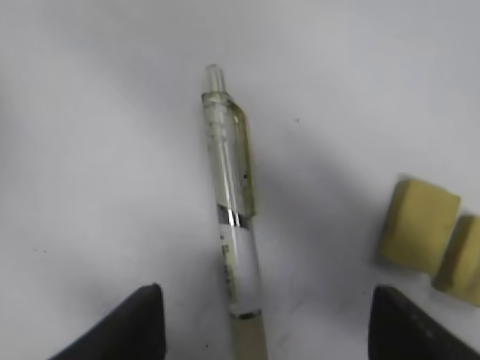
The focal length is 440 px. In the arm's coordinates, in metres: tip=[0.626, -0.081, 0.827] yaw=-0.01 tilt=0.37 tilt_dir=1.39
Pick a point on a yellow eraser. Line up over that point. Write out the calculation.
Yellow eraser: pixel (422, 213)
Going straight down, the gripper lands at: (256, 292)
Error right in the image ≈ 0.064 m
Error up in the image ≈ 0.030 m
Image right, in the arm's axes = (cos(yaw), sin(yaw)) = (cos(-0.01), sin(-0.01)) = (1.000, -0.010)
Image up, in the arm's axes = (-sin(yaw), cos(yaw)) = (0.010, 1.000)
Move = error right × image right + error up × image up = 0.064 × (1.000, -0.010) + 0.030 × (0.010, 1.000) = (0.064, 0.029) m
Goal = tip + move = (0.626, -0.081) + (0.064, 0.029) = (0.690, -0.052) m
Distance to move = √(0.064² + 0.029²) = 0.070 m
Already lined up (within 0.02 m)? 0.070 ≥ 0.02, so no
